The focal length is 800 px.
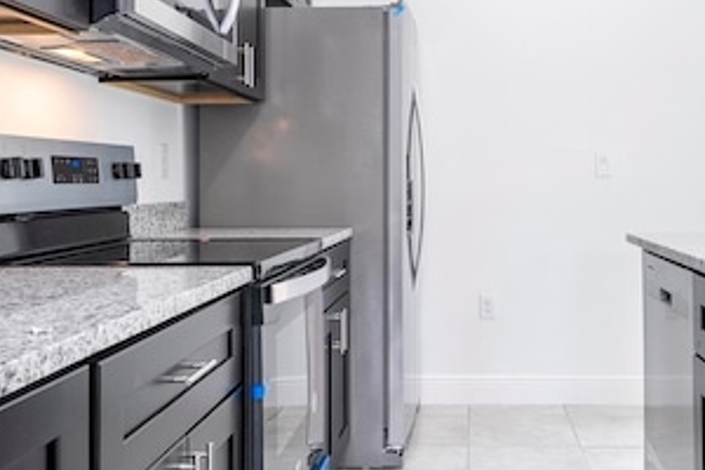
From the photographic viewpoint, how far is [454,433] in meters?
3.21

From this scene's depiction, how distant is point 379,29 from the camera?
277 centimetres

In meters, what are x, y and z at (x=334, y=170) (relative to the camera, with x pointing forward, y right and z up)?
(2.84, -0.06, 0.23)

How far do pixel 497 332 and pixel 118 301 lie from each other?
2.63m

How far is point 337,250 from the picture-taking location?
8.75ft

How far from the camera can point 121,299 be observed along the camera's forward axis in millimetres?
1197

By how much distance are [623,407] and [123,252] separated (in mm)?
2382

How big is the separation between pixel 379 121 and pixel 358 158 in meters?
0.15

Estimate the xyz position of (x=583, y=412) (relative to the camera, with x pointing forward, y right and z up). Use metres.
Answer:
(3.41, 1.00, -0.76)

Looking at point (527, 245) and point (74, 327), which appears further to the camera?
point (527, 245)

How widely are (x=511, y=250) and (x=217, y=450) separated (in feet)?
7.66

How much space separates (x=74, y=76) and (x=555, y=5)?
7.06 ft

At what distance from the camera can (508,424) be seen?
10.8 ft

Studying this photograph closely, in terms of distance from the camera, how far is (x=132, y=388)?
3.63 feet

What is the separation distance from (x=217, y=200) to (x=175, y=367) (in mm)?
1729

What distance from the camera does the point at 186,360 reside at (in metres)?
1.31

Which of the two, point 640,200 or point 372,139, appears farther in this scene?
point 640,200

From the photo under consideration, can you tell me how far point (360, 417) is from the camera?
2.83 metres

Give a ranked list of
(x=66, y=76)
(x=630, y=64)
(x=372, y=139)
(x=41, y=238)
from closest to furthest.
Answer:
1. (x=41, y=238)
2. (x=66, y=76)
3. (x=372, y=139)
4. (x=630, y=64)

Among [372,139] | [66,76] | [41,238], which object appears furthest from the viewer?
[372,139]

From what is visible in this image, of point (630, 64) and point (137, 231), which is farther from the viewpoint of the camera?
point (630, 64)

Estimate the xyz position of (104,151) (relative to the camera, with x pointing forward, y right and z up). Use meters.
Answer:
(2.27, -0.68, 0.24)

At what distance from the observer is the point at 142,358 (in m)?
1.13
